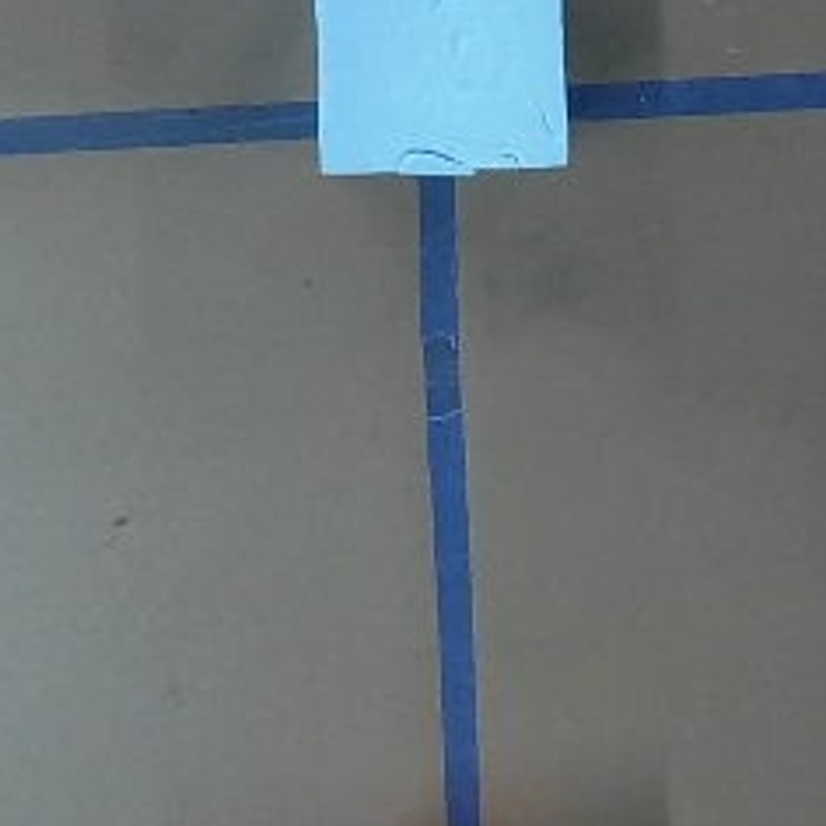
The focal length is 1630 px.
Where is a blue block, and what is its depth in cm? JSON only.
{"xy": [439, 5], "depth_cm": 38.0}
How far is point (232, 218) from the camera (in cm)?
44.7
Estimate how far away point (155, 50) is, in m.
0.438
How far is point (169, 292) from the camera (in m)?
0.450
